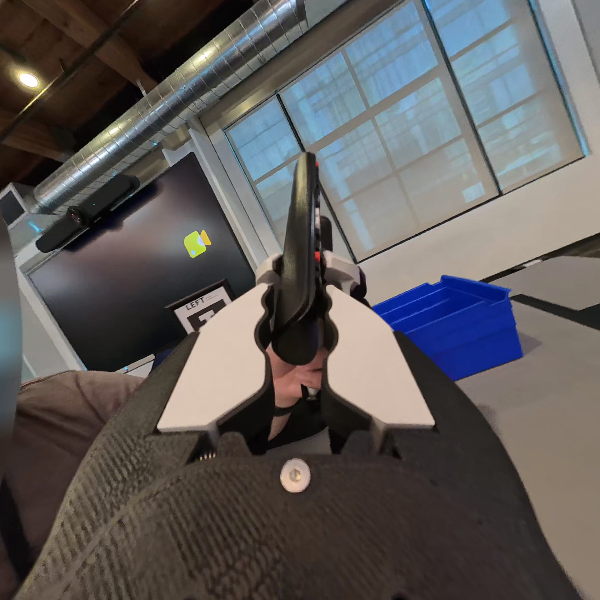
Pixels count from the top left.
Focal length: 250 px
Checking: how far is the point at (307, 148) from my camera right now?
a) 1.47 m
b) 2.78 m
Answer: b
is the blue plastic bin near (454, 324) closer than 0.2 m to the camera
a) Yes
b) No
Answer: b
the depth at the grey table near (519, 438)?
a) 0.25 m
b) 0.12 m
c) 0.06 m
Answer: a
Quick one: depth of the dark wall screen near (130, 276)?
a) 1.72 m
b) 0.86 m
Answer: a
Which is nearest the camera out of the point at (291, 466) and the point at (517, 208)?
a) the point at (517, 208)
b) the point at (291, 466)
Answer: b
What's the z-distance of the point at (542, 166) from the camera?
a) 1.26 m
b) 2.42 m
Answer: b
What is the Euclidean distance between the blue plastic bin near (454, 324) and the dark wall screen near (130, 276)?
a) 1.23 m
b) 3.09 m
c) 1.95 m
d) 0.77 m
Answer: c
